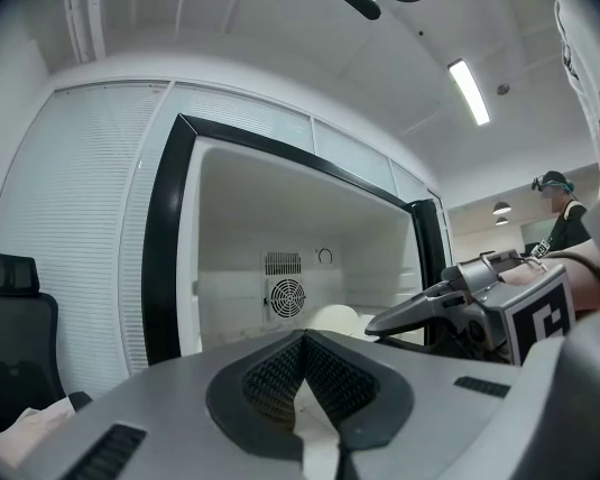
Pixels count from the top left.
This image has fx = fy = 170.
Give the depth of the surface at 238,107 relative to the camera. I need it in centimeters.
Roughly 95.8 cm.
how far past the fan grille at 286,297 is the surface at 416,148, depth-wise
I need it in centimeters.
It's 203.6 cm deeper.
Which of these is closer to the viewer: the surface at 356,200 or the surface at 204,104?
The surface at 356,200 is closer to the camera.
